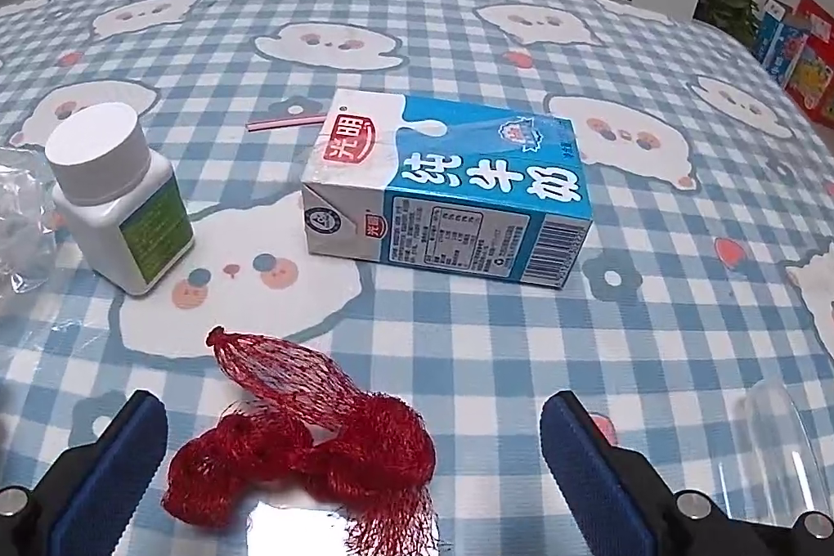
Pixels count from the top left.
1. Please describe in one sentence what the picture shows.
Two gripper fingers extend over a blue-and-white checked cloth with cartoon animal faces, on which lie a red mesh net, a milk carton, a white bottle with a green label and some clear plastic items.
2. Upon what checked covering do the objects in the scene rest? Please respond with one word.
Tablecloth
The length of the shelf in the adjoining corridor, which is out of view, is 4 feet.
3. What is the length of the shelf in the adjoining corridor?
4 feet
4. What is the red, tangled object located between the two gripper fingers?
A red mesh net bag
5. Give the true size of the blue-and-white rectangular milk carton @ (446, 198) along its longest axis. Report lengths in centimetres. Round it.
Around 11 centimetres.
